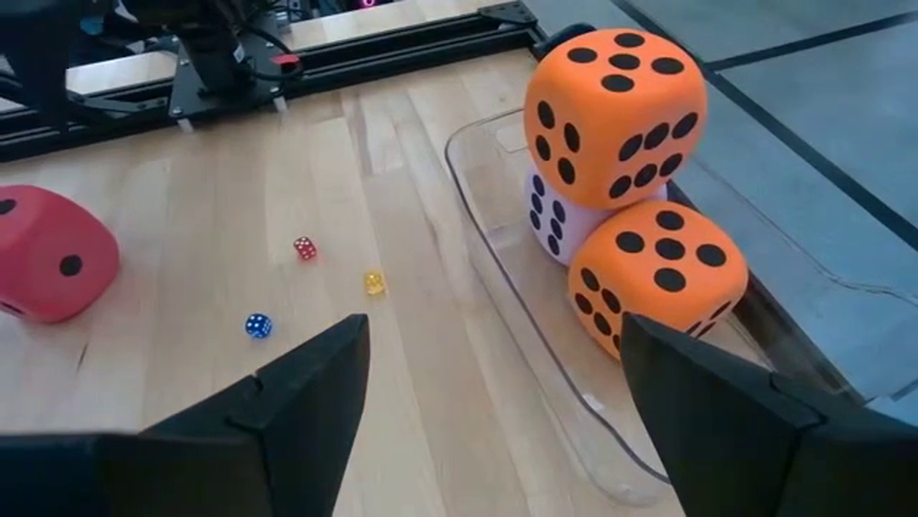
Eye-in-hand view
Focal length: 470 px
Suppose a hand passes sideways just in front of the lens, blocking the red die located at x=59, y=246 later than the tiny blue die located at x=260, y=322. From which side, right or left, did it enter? Right
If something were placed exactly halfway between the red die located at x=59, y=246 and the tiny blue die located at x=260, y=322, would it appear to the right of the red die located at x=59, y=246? Yes
